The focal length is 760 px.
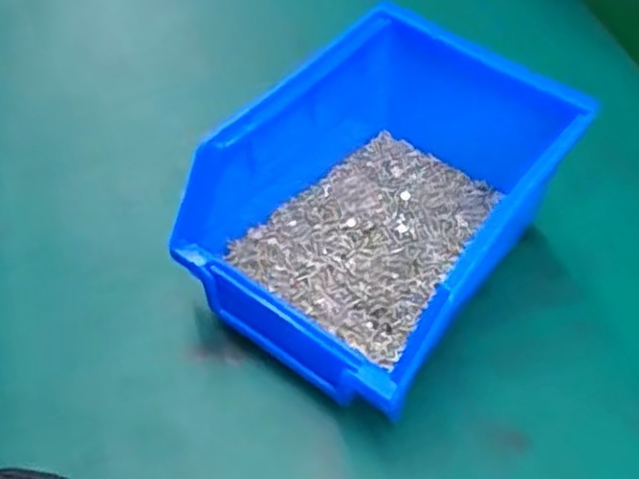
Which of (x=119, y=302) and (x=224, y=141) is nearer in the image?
(x=224, y=141)

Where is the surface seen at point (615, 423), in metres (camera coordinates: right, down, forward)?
(0.113, 0.070, 0.287)

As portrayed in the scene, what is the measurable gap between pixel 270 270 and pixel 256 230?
0.02 meters

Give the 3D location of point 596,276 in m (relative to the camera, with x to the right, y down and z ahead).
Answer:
(0.122, 0.017, 0.330)

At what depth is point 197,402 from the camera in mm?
297

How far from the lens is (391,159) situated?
1.188 feet

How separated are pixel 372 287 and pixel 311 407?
0.173ft

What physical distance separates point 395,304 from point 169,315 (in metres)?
0.09

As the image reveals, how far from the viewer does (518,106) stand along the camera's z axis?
31.6cm

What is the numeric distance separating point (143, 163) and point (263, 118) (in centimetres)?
9.4

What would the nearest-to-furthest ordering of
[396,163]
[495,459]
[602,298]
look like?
[495,459] → [602,298] → [396,163]

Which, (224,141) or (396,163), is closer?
(224,141)

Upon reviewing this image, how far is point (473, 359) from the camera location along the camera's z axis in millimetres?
303

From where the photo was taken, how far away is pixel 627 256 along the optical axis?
33.9 centimetres

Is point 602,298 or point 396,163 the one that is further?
point 396,163

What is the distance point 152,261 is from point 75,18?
0.18 metres

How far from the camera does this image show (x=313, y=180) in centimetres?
33.9

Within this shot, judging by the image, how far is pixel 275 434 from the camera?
0.29 metres

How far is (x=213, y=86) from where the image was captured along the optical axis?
1.340 ft

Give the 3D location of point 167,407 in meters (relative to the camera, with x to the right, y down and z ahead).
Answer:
(-0.057, 0.063, 0.296)

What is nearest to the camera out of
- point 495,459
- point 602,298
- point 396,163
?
point 495,459

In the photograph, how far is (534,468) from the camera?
0.28 metres
